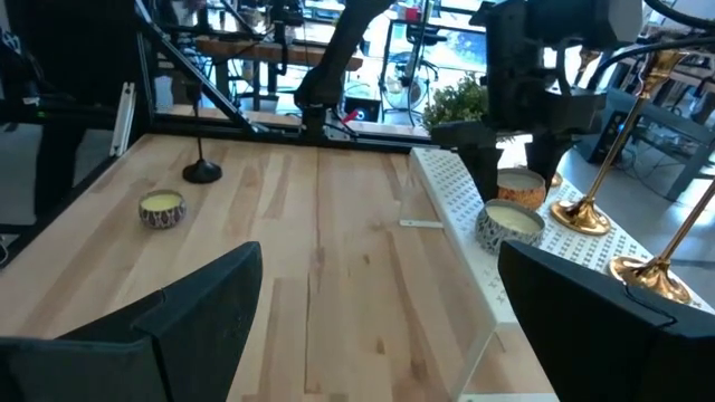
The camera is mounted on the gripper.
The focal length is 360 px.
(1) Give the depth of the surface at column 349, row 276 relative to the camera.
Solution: About 19.3 in
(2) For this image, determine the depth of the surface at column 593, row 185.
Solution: About 16.1 in
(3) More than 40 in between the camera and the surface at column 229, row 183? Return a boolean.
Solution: False
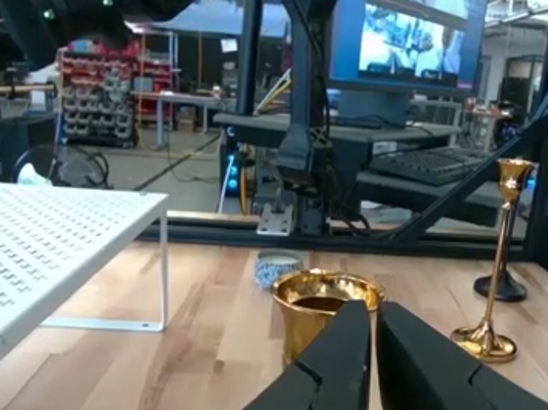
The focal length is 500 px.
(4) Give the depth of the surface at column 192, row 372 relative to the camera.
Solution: About 15.0 in
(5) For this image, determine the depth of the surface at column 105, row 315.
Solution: About 18.1 in
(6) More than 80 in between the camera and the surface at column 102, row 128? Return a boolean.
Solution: True
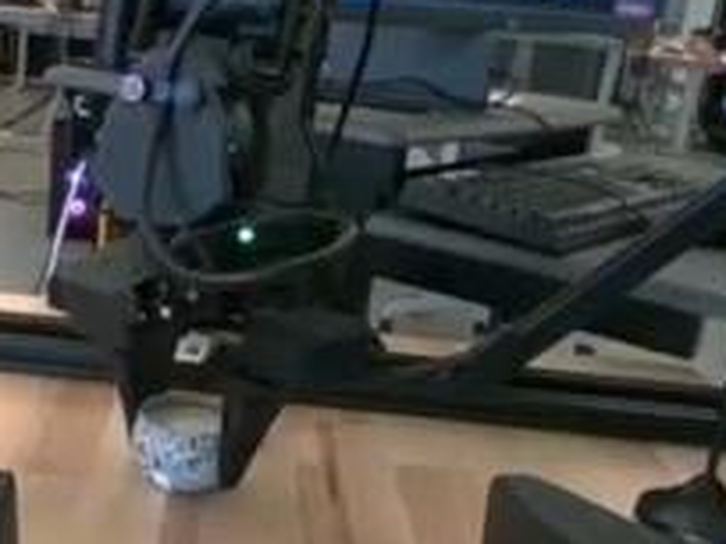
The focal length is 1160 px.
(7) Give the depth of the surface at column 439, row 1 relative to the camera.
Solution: About 39.4 in
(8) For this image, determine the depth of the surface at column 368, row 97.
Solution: About 39.5 in
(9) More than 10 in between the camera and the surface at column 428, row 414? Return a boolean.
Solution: True
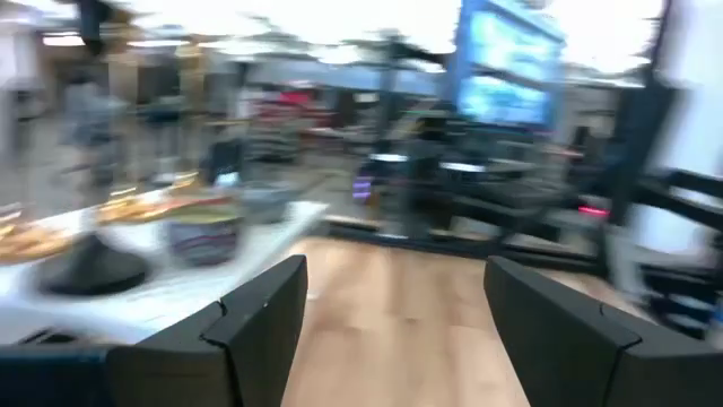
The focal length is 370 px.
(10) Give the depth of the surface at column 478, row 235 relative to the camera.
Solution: About 28.9 in
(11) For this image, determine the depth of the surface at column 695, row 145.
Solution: About 75.2 in
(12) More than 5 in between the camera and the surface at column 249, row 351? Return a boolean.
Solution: False
